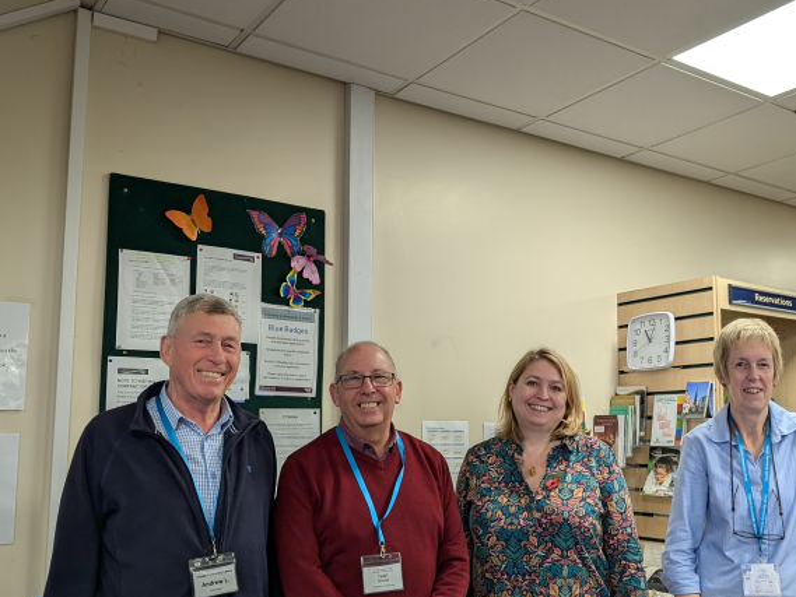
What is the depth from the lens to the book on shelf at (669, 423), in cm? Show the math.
Opposite edges: (669, 394), (664, 445)
True size parallel to the image plane ~ 23.8 cm
Size in the image = sqrt((669 - 664)**2 + (445 - 394)**2) = 51 px
Focal length ~ 770 px
Distance from the camera = focal length * true size / size in the image = 770 * 23.8 / 51 = 359.3 cm
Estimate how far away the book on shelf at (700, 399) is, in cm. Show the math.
Opposite edges: (706, 380), (706, 418)
True size parallel to the image plane ~ 16.7 cm
Size in the image = 418 - 380 = 38 px
Distance from the camera = focal length * true size / size in the image = 770 * 16.7 / 38 = 338.4 cm
